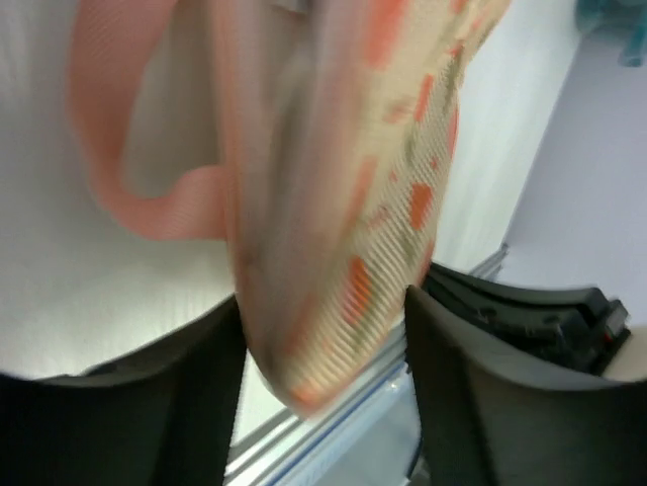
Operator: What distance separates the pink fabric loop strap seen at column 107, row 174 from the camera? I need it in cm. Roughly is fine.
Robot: 12 centimeters.
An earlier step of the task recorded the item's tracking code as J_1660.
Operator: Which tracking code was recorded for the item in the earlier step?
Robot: The tracking code recorded for the item was J_1660.
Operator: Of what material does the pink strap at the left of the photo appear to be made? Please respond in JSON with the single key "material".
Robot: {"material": "fabric"}
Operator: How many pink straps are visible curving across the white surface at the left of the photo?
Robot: There is one pink strap visible there.
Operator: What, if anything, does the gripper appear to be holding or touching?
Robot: The gripper appears to be holding or touching a cream-coloured item with a woven texture and orange-red patches.
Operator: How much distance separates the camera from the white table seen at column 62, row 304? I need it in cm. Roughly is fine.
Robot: 13 centimeters.
